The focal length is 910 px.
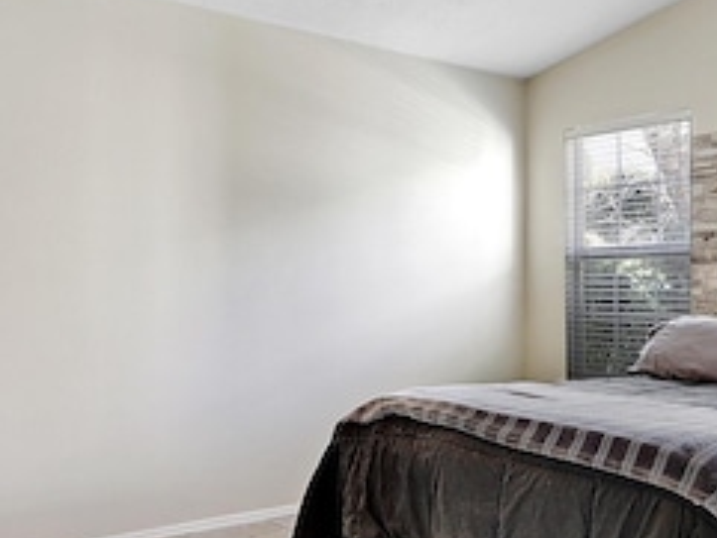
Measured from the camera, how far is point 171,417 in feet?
14.5

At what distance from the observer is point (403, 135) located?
517cm

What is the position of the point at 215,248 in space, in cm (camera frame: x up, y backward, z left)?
(9, -454, 66)

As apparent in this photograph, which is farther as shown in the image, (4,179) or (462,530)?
(4,179)

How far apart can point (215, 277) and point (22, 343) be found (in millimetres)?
911

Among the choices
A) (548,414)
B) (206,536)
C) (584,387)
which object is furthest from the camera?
(206,536)

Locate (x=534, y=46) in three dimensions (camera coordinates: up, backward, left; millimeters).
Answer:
(1293, -5247, -1039)

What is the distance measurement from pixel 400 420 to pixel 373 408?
137 millimetres

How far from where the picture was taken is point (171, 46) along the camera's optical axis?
4.45 metres

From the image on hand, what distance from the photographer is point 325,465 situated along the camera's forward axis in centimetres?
334

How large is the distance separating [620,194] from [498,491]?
2.94 meters

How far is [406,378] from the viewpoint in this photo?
5.15 metres

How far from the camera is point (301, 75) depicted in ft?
15.8

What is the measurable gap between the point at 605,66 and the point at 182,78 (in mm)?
2400

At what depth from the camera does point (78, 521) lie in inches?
164

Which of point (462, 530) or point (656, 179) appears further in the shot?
point (656, 179)

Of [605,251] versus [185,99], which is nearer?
[185,99]

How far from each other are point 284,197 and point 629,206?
77.9 inches

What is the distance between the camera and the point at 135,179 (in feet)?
14.2

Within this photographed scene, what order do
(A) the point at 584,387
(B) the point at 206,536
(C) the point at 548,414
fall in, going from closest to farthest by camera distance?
(C) the point at 548,414, (A) the point at 584,387, (B) the point at 206,536

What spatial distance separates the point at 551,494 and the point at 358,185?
2.74 metres

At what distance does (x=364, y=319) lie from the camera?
499cm

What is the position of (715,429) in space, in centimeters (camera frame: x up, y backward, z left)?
(-44, -234, -97)
